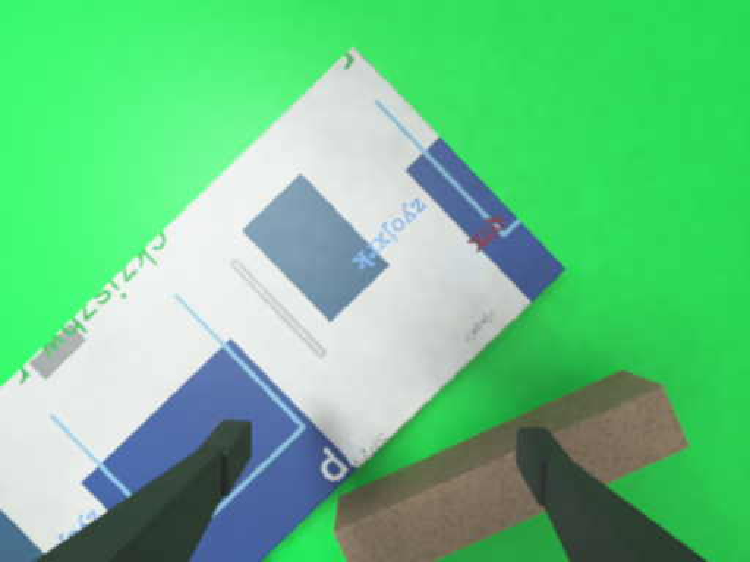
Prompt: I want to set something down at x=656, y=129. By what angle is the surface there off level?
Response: 0°

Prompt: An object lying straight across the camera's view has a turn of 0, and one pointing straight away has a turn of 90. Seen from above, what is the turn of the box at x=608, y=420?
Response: 24°

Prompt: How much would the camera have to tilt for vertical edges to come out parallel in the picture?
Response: 89°

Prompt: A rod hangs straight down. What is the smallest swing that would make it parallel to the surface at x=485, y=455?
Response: 1°

